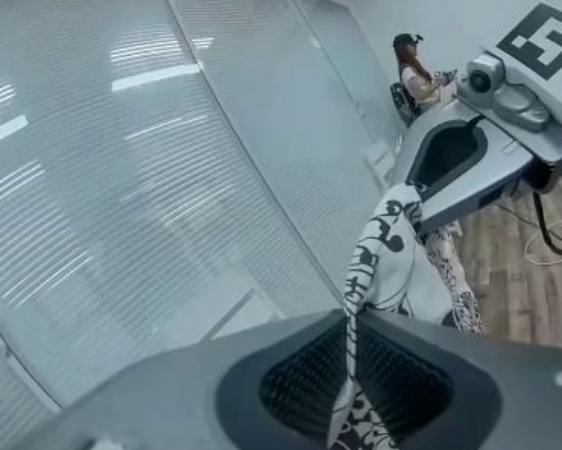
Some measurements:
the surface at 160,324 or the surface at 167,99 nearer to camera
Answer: surface at 160,324
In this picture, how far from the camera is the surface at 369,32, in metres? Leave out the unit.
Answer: 2.029
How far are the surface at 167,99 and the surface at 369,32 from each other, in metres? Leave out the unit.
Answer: 2.581
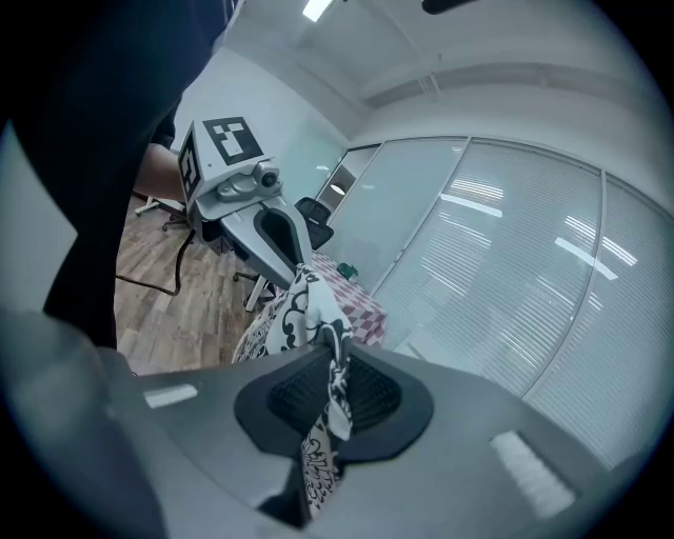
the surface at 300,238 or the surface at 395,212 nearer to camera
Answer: surface at 300,238
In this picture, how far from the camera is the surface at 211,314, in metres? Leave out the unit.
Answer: 1.023
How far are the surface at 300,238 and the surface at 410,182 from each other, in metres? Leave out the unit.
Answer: 1.422
